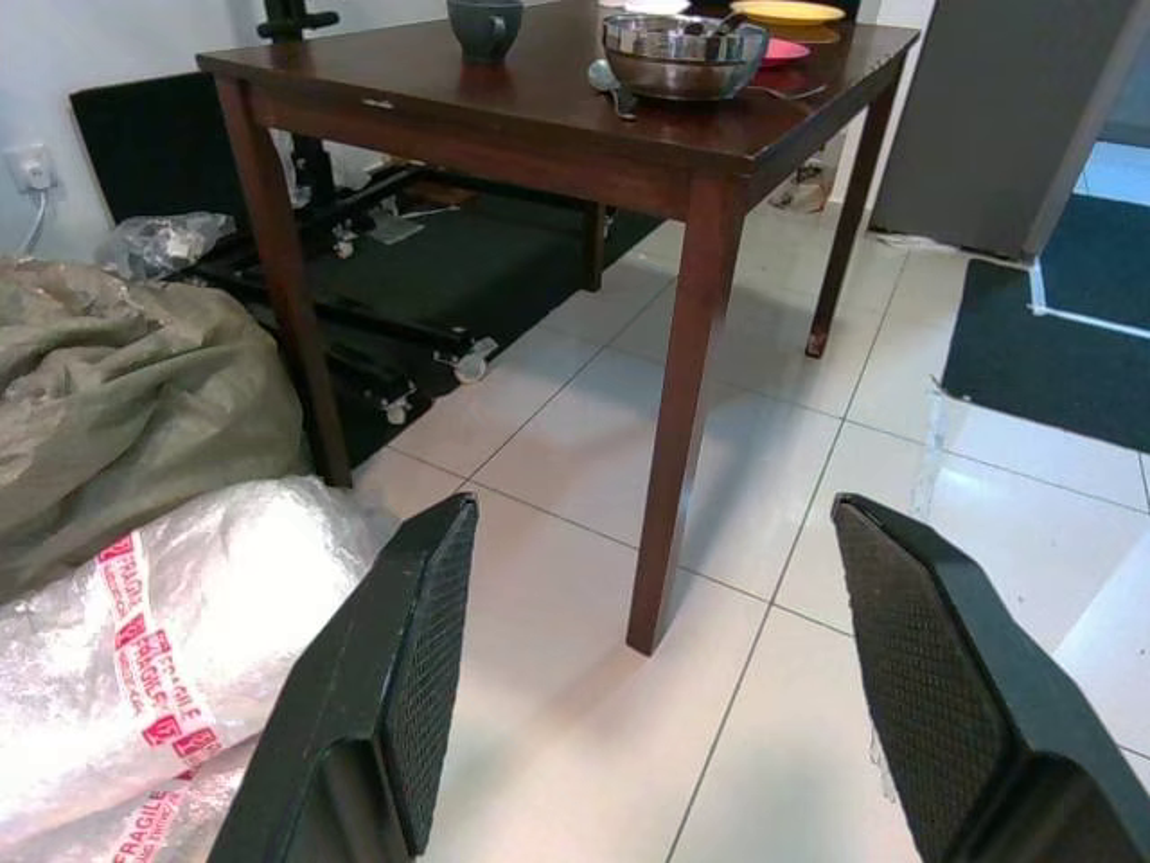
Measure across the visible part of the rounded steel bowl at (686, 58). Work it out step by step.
Physical size: about 14.9 cm
Endpoints: (604, 52), (760, 64)
Size in the image = sqrt((760 - 604)^2 + (64 - 52)^2) = 156 px
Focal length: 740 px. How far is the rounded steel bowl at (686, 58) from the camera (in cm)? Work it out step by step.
Depth = focal length * physical size / size in the image = 740 * 14.9 / 156 = 70.7 cm
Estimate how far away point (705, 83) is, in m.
0.684
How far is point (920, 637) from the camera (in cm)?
8.4
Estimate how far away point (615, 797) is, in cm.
83.5
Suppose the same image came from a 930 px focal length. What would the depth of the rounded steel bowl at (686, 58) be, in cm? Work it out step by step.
Depth = focal length * physical size / size in the image = 930 * 14.9 / 156 = 88.8 cm
